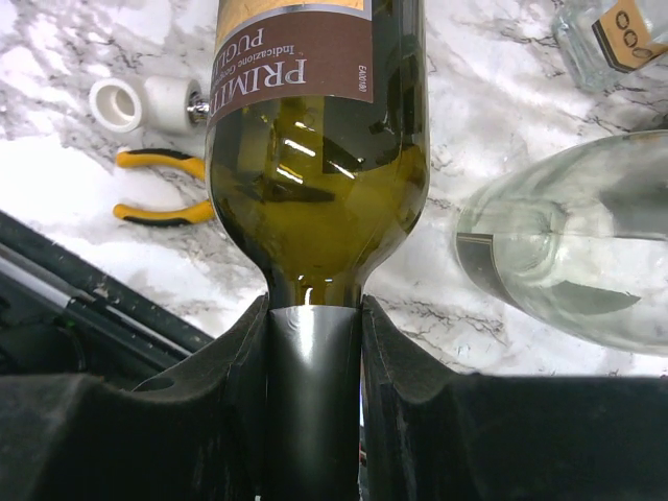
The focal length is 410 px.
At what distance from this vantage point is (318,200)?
108 mm

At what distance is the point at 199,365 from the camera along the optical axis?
0.09 meters

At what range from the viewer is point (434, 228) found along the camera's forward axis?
0.961ft

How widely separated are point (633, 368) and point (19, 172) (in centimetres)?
48.4

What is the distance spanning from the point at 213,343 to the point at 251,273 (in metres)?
0.21

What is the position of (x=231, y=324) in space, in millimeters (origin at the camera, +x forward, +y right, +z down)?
(310, -80, 54)

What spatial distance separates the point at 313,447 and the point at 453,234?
0.22m

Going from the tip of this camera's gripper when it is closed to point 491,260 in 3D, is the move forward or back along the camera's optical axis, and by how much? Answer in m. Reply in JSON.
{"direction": "forward", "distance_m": 0.039}

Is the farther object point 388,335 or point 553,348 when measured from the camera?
point 553,348

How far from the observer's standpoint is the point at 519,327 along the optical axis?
0.955ft

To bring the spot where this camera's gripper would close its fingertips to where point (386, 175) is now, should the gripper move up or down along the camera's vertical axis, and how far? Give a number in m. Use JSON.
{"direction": "up", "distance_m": 0.041}

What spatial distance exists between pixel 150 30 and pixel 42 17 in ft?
0.29

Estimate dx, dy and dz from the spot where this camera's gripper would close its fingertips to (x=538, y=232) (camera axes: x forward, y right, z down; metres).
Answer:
(0.002, 0.081, -0.027)

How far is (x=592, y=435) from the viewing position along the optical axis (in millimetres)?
31

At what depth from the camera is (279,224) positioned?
0.11m

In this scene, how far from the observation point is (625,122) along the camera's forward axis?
10.92 inches

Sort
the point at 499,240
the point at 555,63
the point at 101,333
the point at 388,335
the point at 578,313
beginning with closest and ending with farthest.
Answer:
the point at 388,335
the point at 578,313
the point at 499,240
the point at 555,63
the point at 101,333

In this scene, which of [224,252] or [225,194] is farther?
[224,252]

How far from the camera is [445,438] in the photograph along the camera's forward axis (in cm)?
3.1

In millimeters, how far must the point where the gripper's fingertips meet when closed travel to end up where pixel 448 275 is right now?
168

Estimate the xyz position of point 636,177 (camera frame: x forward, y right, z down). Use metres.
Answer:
(0.120, 0.089, -0.022)

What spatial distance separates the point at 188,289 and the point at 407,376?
267 mm

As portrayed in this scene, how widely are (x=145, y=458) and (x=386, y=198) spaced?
8.5 cm

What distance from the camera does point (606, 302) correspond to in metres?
0.13

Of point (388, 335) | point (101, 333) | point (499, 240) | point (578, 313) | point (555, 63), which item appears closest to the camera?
point (388, 335)

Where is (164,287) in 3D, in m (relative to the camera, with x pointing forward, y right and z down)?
(0.314, -0.133, 0.026)

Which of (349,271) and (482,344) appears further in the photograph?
(482,344)
